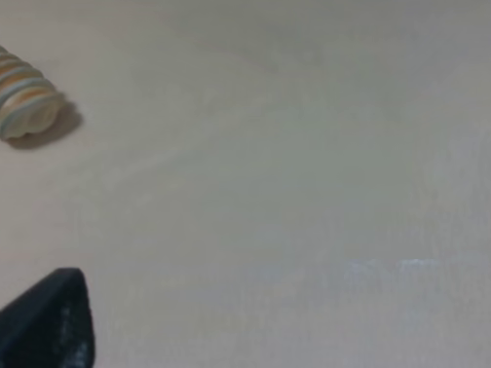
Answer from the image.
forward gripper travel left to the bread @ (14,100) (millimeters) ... 342
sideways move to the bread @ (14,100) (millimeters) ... left 199
